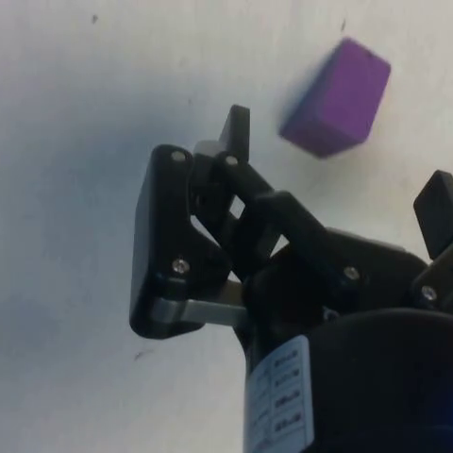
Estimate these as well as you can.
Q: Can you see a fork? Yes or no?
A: no
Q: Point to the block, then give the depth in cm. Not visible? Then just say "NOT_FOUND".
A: column 334, row 97, 26.1 cm
